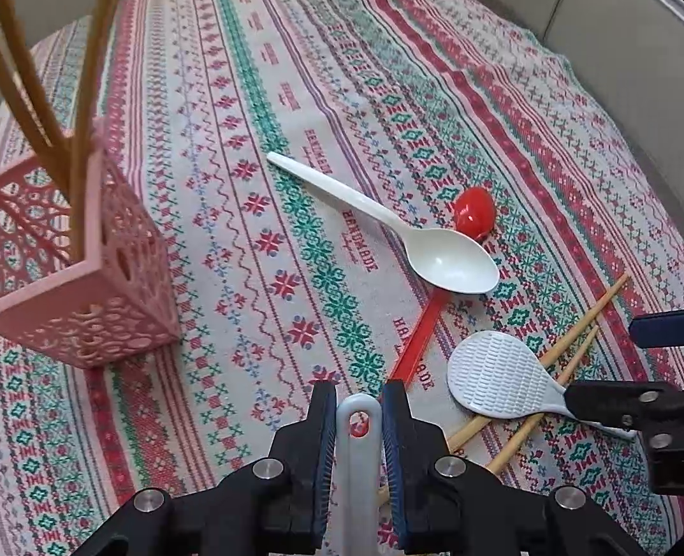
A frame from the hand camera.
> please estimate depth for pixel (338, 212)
236 mm
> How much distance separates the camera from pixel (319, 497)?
73 mm
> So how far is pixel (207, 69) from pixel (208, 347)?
249 mm
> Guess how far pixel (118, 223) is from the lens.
148 mm
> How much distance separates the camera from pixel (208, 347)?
201 mm
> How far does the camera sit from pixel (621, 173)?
263 mm
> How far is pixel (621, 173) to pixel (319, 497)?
336 mm
